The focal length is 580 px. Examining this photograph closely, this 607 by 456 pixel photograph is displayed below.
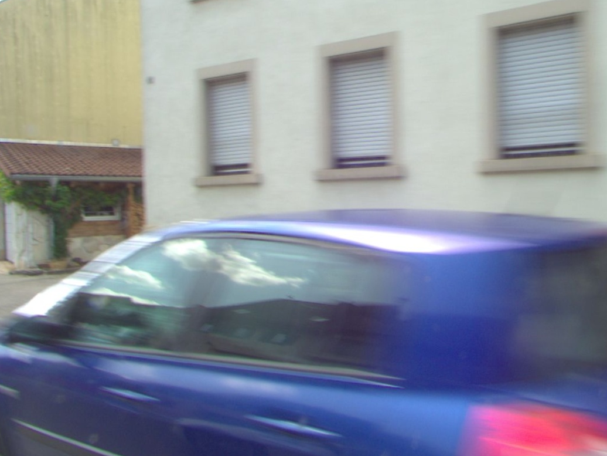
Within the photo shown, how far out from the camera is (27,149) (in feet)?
56.5

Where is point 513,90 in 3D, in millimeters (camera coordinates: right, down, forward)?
(2538, -1603, 6646)

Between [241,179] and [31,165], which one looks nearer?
[241,179]

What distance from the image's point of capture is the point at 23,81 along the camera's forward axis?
1895 cm

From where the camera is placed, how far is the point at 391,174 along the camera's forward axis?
7521 mm

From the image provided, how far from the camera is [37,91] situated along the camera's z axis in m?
19.2

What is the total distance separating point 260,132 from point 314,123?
1038mm

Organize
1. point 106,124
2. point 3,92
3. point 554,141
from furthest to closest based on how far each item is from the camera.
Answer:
1. point 106,124
2. point 3,92
3. point 554,141

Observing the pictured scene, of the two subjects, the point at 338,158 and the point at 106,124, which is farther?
the point at 106,124

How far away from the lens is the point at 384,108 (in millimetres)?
7802

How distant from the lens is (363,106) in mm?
8034

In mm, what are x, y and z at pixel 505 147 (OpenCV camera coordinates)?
(2483, -950, 6767)

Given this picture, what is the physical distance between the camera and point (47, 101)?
19290mm

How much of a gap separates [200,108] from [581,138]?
20.0ft

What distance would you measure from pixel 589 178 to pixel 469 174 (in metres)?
1.44

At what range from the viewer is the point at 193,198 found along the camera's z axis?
1005 cm

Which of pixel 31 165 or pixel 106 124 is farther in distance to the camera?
pixel 106 124

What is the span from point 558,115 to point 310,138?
3.53 m

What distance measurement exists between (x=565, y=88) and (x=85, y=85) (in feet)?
55.9

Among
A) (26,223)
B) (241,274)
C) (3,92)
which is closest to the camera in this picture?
(241,274)

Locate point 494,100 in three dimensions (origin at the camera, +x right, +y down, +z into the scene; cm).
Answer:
(230, -148, 666)

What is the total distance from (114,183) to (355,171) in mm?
9374

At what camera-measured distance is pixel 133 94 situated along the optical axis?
20566 millimetres
